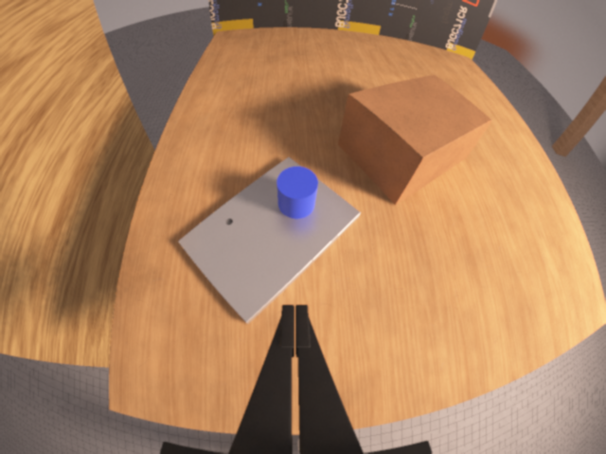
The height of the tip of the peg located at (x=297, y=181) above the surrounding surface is 3 cm.
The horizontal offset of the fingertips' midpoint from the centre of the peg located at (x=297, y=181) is 12 cm.
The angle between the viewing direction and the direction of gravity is 28 degrees.
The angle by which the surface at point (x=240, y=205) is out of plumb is 90 degrees.
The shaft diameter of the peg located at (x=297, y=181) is 4 cm.
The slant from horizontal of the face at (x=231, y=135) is 0 degrees.
